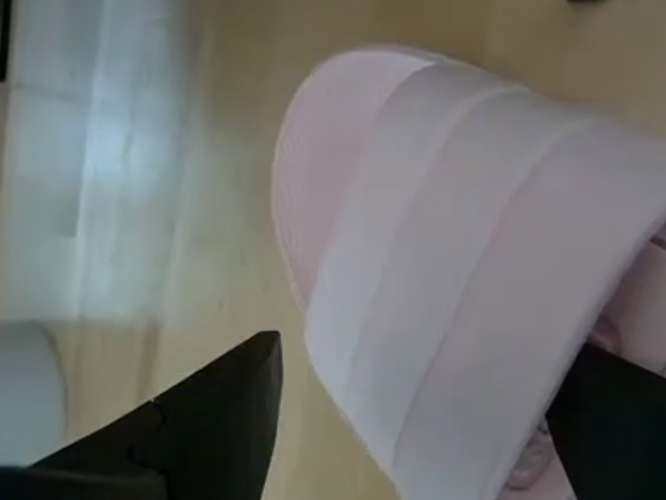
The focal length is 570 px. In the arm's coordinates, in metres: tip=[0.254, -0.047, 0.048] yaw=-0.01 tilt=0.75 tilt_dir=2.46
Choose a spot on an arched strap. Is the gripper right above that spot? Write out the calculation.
Arched strap: pixel (480, 270)
Going straight down, the gripper lands at: (523, 338)
Error right in the picture ~ 0.018 m (measured parallel to the ground, though from here the point appears left of the landing spot)
Error up in the picture ~ 0.015 m
Picture right, in the arm's axes = (cos(yaw), sin(yaw)) = (cos(-0.01), sin(-0.01)) = (1.000, -0.010)
Picture up, in the arm's axes = (-sin(yaw), cos(yaw)) = (0.010, 1.000)
Move = error right * picture right + error up * picture up = 0.018 * (1.000, -0.010) + 0.015 * (0.010, 1.000) = (0.018, 0.015) m
New position = tip + move = (0.254, -0.047) + (0.018, 0.015) = (0.272, -0.032) m
Distance to move = sqrt(0.018**2 + 0.015**2) = 0.023 m
Lined up (within 0.02 m)? 0.023 >= 0.02, so no
